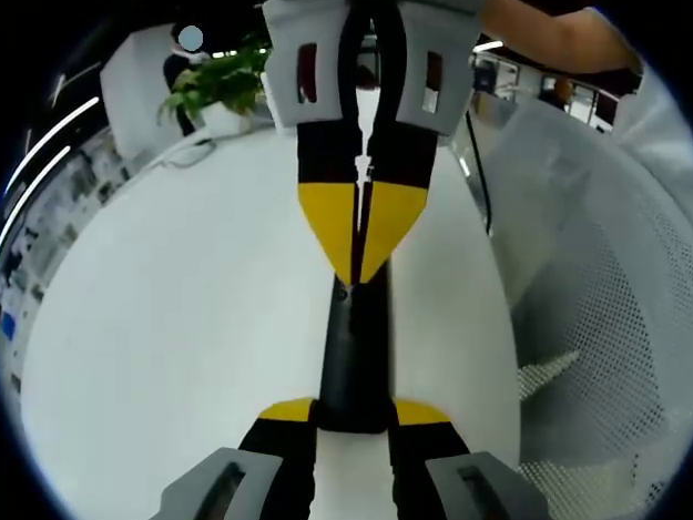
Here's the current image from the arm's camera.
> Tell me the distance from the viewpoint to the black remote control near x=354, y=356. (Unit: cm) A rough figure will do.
14
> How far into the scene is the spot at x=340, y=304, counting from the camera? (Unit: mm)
163
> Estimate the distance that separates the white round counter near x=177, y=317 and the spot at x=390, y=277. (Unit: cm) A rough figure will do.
19
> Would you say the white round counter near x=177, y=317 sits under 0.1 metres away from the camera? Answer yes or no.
no
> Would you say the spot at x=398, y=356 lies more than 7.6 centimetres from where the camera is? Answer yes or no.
yes
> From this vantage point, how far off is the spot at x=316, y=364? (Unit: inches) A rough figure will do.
5
